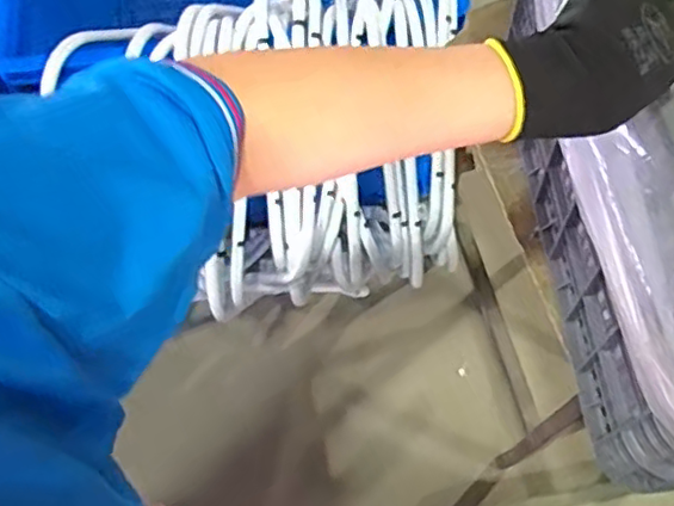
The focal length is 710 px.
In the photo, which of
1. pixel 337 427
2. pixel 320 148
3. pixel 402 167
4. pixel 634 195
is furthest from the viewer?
pixel 337 427

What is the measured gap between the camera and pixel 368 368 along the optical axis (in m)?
1.501

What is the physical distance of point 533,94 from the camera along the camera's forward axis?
14.89 inches

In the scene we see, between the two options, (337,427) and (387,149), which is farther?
(337,427)

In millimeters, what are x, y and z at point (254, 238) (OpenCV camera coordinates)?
(-160, -34, 1443)

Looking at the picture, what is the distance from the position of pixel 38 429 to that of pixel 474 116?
0.811 ft

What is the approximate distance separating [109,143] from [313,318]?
4.101ft

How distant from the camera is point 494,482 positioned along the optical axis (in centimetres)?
140.9

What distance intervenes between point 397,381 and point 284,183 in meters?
1.149

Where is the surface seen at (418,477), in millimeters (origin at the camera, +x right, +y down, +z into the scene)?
(162, 430, 1403)

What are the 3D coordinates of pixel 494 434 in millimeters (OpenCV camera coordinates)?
(318, 360, 1425)

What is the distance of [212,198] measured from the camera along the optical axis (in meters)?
0.327

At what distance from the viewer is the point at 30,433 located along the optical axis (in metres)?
0.241

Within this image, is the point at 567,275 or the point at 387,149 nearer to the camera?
the point at 387,149

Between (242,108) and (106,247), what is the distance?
10.6 centimetres

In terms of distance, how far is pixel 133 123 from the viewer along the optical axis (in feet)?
1.012

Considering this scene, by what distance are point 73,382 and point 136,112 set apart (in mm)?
114

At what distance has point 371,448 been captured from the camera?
1.432 metres

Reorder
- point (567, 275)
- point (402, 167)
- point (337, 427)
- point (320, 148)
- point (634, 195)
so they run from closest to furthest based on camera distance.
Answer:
point (320, 148) → point (634, 195) → point (567, 275) → point (402, 167) → point (337, 427)

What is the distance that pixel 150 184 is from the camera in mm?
305

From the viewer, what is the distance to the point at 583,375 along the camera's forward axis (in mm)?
762

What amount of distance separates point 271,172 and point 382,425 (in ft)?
3.762
